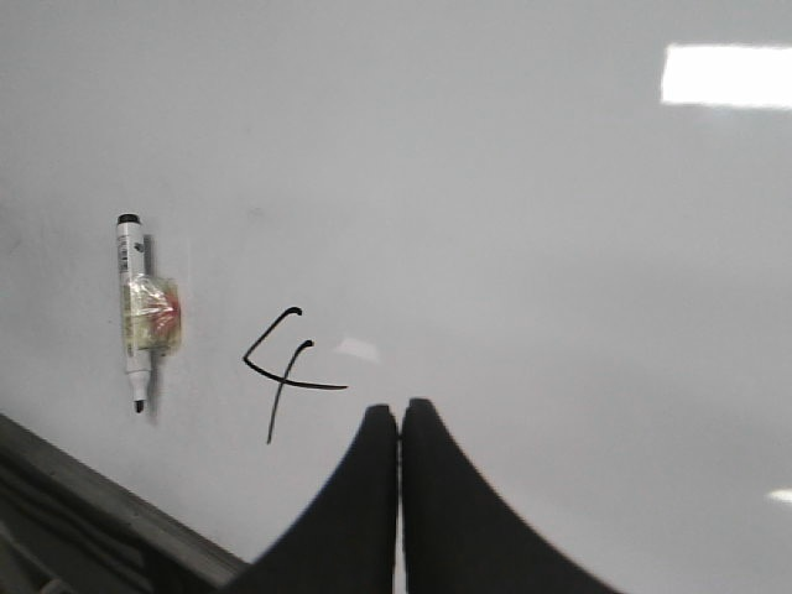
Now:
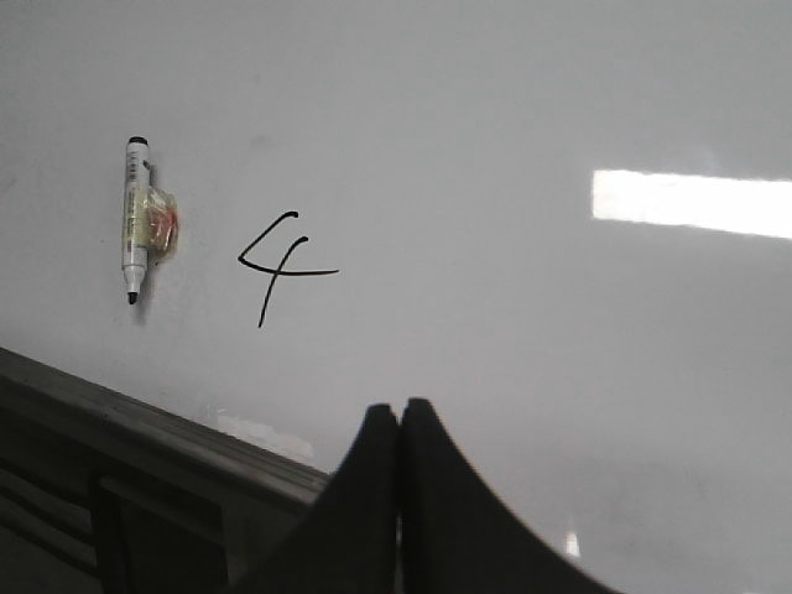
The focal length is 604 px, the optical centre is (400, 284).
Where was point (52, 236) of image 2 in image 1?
[60, 313]
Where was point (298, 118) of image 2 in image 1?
[295, 191]
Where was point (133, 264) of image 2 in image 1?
[135, 370]
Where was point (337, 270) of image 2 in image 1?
[345, 386]
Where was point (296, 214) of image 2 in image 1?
[299, 311]
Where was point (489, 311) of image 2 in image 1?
[511, 460]
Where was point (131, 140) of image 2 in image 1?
[121, 219]
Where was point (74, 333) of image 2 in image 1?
[92, 424]
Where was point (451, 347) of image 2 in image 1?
hidden
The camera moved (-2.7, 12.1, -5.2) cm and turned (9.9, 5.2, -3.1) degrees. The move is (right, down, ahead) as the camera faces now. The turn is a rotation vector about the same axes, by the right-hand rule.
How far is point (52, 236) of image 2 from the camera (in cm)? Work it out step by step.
Match in image 1: (60, 313)
Lens distortion: small
Corrected for the turn = (60, 313) rotated by (-9.9, -5.2, 3.1) degrees = (-29, 403)
Shift in y = 403 - 236 = 167 px
Pixels from centre = 403 - 284 = 119 px
Depth = (focal length * move down - pixels from centre * move ahead) / shift = (604 * 12.1 - 119 * (-5.2)) / 167 = (7308.4 - (-618.8)) / 167 = 7927.2 / 167 = 47.5 cm
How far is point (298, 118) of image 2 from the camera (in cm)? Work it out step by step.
Match in image 1: (295, 191)
Lens distortion: small
Corrected for the turn = (295, 191) rotated by (-9.9, -5.2, 3.1) degrees = (241, 288)
Shift in y = 288 - 118 = 170 px
Pixels from centre = 288 - 284 = 4 px
Depth = (focal length * move down - pixels from centre * move ahead) / shift = (604 * 12.1 - 4 * (-5.2)) / 170 = (7308.4 - (-20.8)) / 170 = 7329.2 / 170 = 43.1 cm
